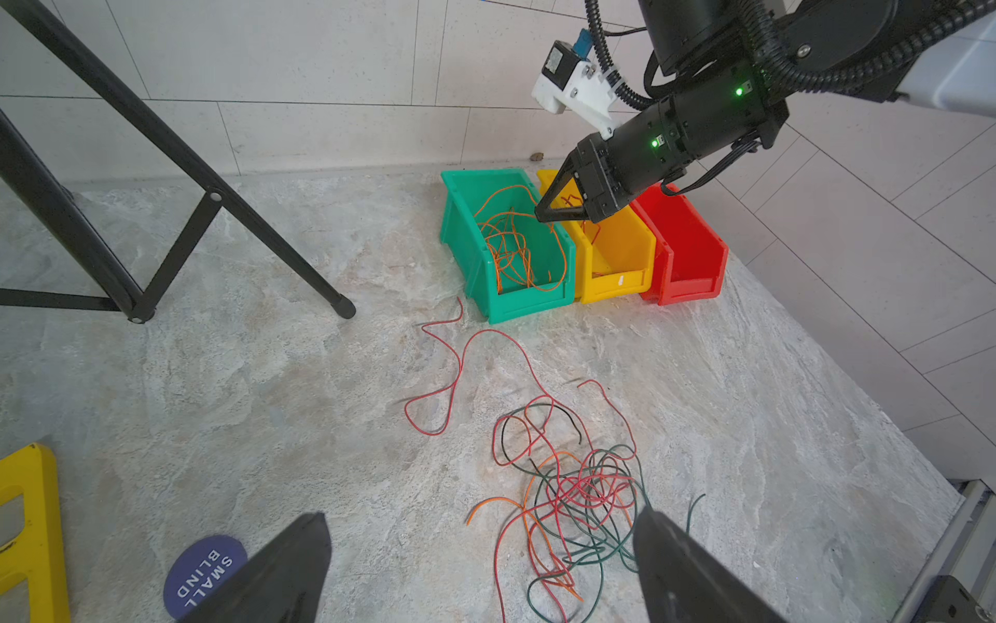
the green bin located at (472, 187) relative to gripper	left by 1.6 cm, up by 3.7 cm and forward by 40.5 cm
